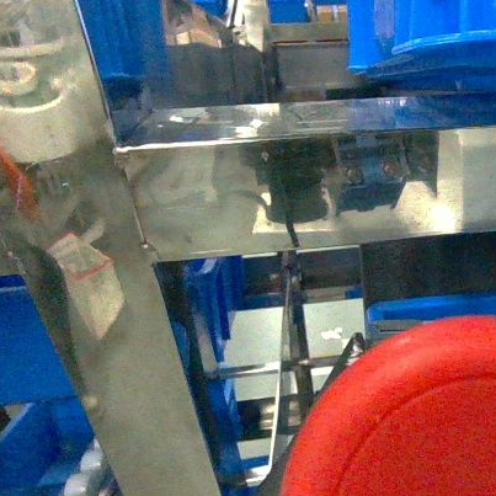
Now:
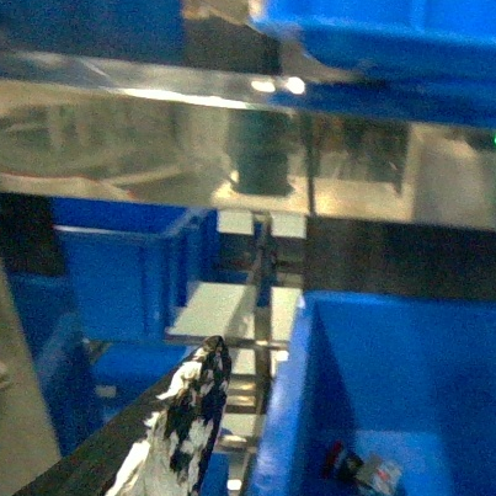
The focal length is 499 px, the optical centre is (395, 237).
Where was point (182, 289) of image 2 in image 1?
[225, 322]
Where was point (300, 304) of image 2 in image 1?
[367, 316]
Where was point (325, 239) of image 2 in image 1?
[381, 250]
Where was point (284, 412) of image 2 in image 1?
hidden
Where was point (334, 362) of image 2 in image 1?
hidden
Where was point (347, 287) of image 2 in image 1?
[409, 295]
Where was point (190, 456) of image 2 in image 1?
on the gripper
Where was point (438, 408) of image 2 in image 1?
out of view
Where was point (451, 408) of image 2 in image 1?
out of view
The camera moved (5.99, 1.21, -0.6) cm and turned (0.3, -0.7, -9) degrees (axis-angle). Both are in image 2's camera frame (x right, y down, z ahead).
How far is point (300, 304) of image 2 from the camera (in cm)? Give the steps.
Same point in image 1: (367, 316)
Lens distortion: small
Corrected for the turn = (367, 316) rotated by (-0.3, 0.7, 9) degrees = (361, 314)
Disparity in x = 361 - 300 = 61 px
Pixels from centre = 361 - 395 = -34 px
Depth = (focal length * move right - pixels from centre * move ahead) / disparity = (499 * 5.99 - (-34) * (-0.6)) / 61 = (2989.01 - 20.4) / 61 = 2968.61 / 61 = 48.7 cm
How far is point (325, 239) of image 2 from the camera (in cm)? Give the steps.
Same point in image 1: (381, 250)
Lens distortion: small
Corrected for the turn = (381, 250) rotated by (-0.3, 0.7, 9) degrees = (385, 251)
Disparity in x = 385 - 325 = 60 px
Pixels from centre = 385 - 395 = -10 px
Depth = (focal length * move right - pixels from centre * move ahead) / disparity = (499 * 5.99 - (-10) * (-0.6)) / 60 = (2989.01 - 6) / 60 = 2983.01 / 60 = 49.7 cm
